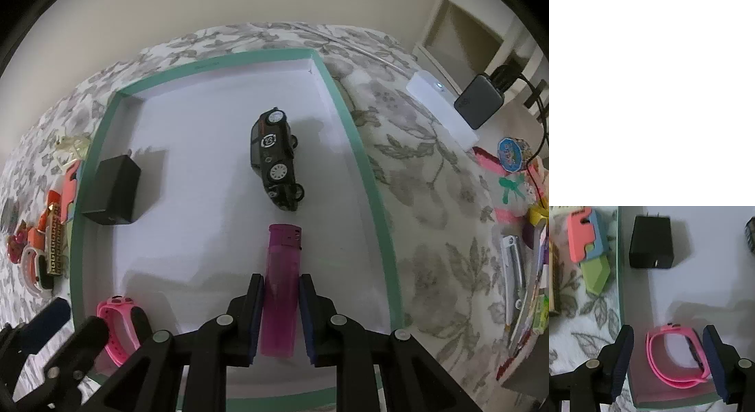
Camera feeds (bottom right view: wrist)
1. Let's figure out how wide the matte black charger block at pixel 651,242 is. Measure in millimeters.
40 mm
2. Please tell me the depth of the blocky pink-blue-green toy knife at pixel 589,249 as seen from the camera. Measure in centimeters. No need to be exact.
17 cm
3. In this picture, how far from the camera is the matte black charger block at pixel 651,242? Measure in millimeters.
169 mm
